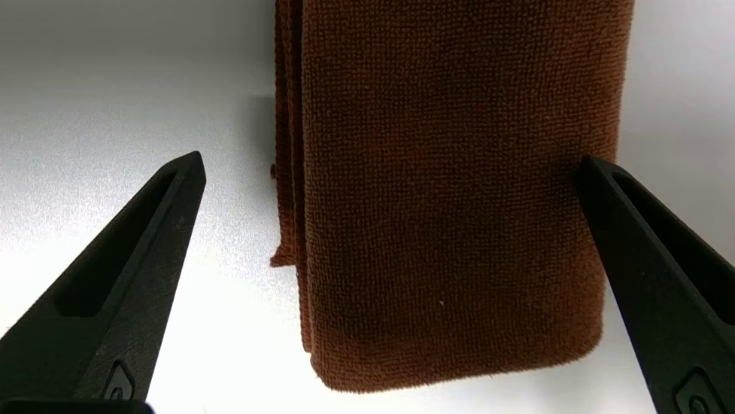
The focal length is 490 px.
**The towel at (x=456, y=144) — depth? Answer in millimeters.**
Roughly 130 millimeters.

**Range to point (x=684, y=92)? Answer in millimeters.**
Roughly 173 millimeters.

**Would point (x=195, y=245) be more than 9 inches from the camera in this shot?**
No.

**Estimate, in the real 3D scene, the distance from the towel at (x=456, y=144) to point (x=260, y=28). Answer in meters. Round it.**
Roughly 0.07 meters.

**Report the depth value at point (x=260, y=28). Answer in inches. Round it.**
Roughly 6 inches.

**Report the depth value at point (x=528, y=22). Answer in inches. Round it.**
Roughly 5 inches.

